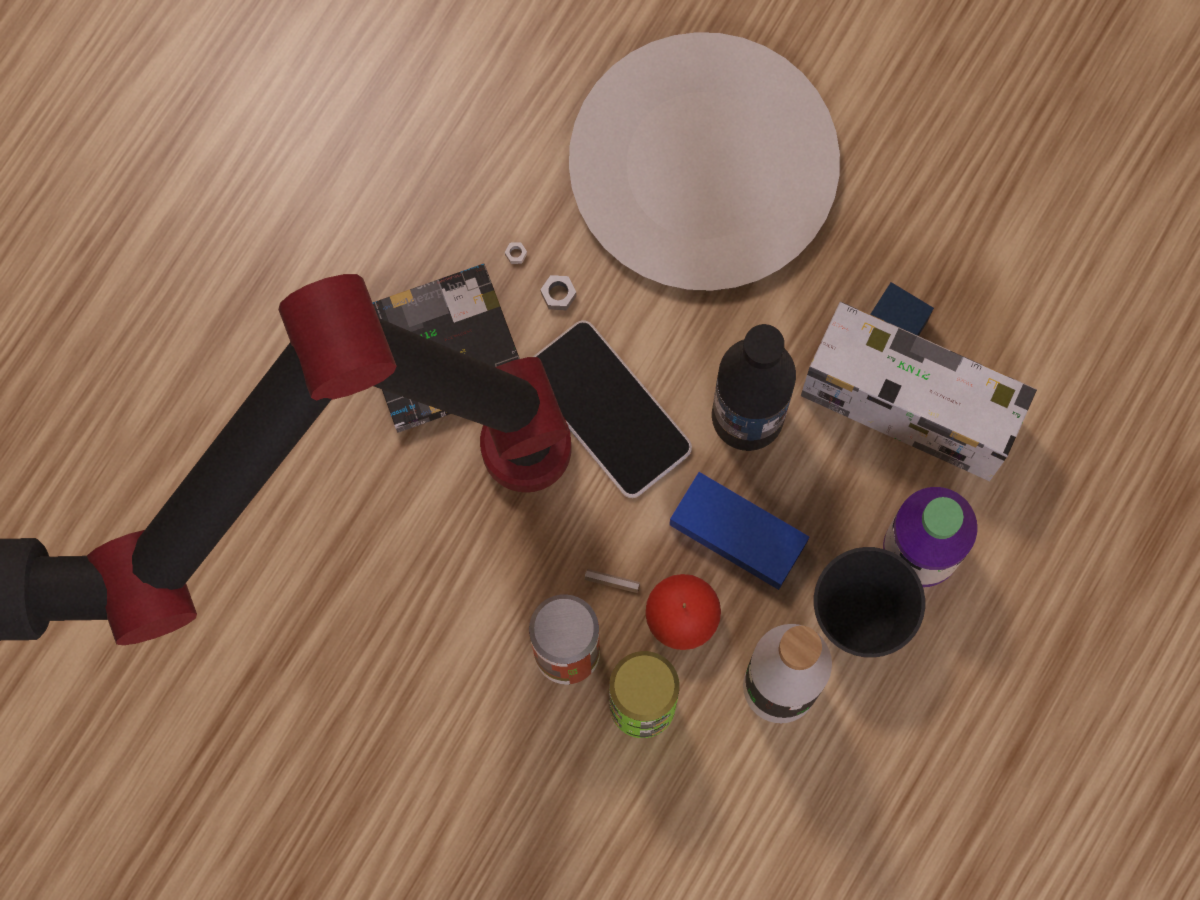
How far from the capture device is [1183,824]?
201.2cm

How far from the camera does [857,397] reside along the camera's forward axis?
6.605 ft

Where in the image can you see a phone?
[612, 410]

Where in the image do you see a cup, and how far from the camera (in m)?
[869,602], 2.048 m

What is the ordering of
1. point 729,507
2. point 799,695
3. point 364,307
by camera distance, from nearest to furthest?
point 364,307
point 799,695
point 729,507

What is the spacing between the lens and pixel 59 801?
79.56 inches

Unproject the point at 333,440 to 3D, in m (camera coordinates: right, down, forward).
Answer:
(-0.219, -0.008, 2.083)

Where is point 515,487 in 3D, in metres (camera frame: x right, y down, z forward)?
(-0.069, 0.030, 2.053)

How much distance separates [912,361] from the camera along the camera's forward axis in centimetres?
199.4

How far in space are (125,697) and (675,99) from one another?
674 millimetres

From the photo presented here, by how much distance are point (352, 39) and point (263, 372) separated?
0.30 metres

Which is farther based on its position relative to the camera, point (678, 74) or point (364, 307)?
point (678, 74)

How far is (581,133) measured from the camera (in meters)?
2.12

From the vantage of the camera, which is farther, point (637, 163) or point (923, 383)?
point (637, 163)

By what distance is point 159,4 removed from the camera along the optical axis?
2166 millimetres

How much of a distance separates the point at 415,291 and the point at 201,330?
183mm

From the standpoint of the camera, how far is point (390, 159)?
2.13 meters

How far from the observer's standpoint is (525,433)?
1.91m

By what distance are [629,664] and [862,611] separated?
23.7cm
